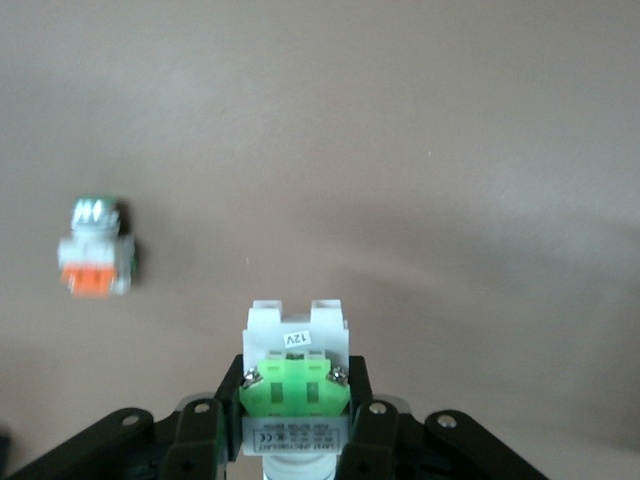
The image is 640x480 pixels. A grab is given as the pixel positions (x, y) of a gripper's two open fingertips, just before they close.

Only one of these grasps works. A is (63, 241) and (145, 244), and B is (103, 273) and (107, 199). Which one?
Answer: A

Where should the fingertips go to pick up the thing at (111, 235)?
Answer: [[67, 233], [148, 265]]

